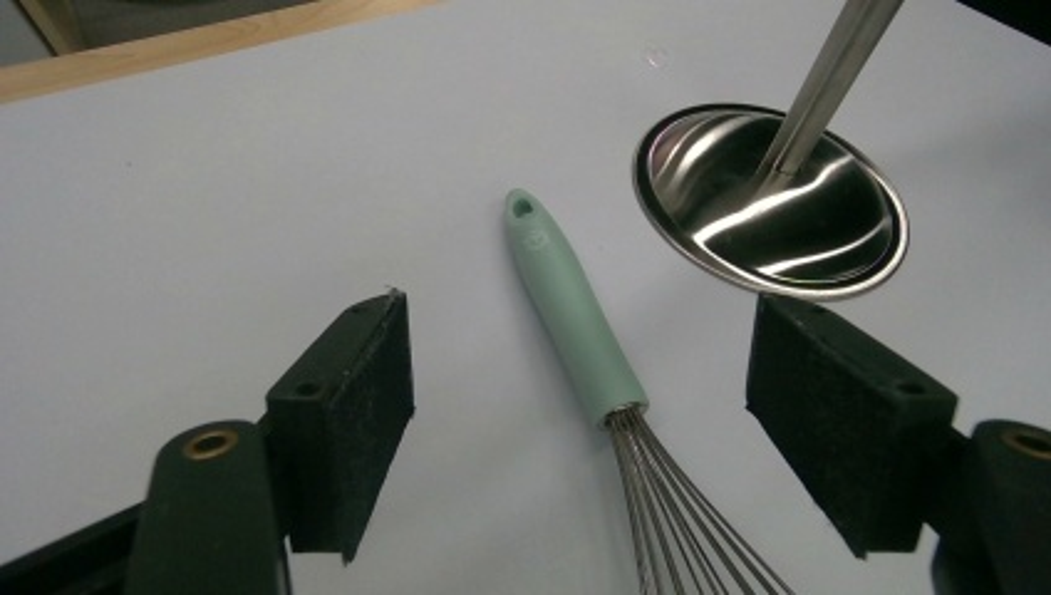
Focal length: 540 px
### how wide the mint-green handle is?
roughly 2.2 cm

